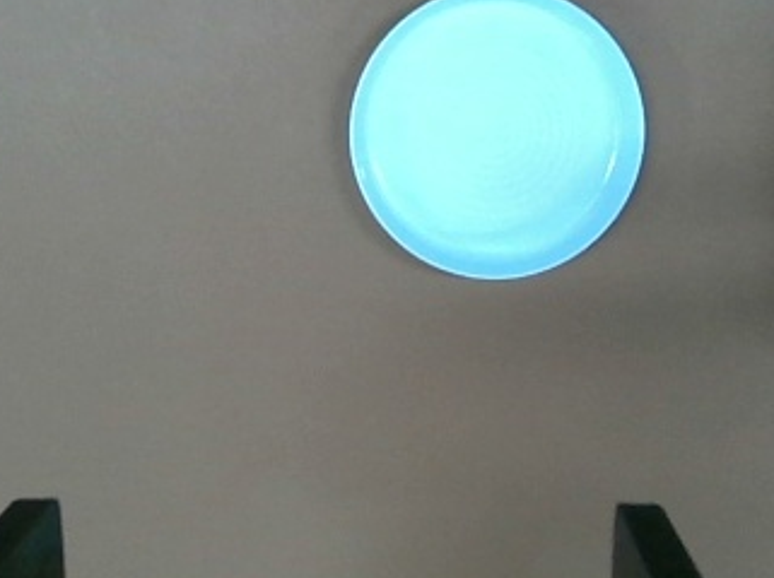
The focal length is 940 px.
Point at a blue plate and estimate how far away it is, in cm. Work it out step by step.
Pixel: (497, 109)
Endpoints: (393, 236), (601, 28)
Span in pixels = √((601 - 393)² + (236 - 28)²) = 294 px
Real span ≈ 18.6 cm
Distance from the camera = focal length · real span / span in pixels = 940 · 18.6 / 294 = 59.5 cm
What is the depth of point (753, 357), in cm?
62.7
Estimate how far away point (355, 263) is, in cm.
61.8
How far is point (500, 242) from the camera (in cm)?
61.3
